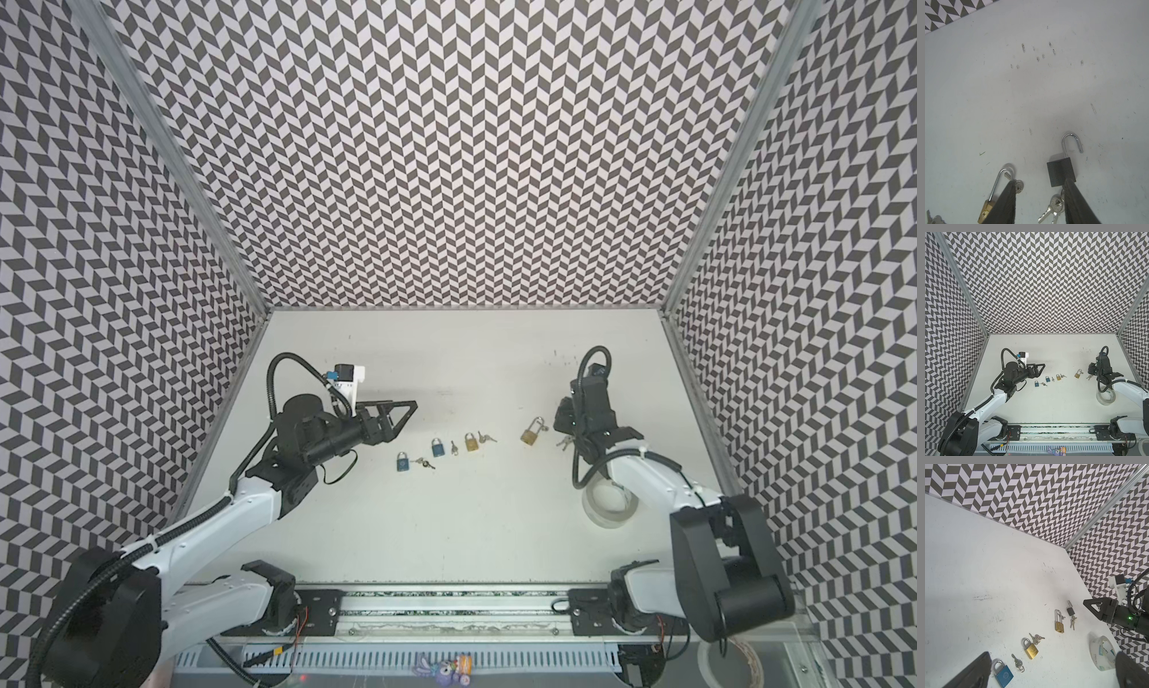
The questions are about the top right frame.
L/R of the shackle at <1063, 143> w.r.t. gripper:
right
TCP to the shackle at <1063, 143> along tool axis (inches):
3.1
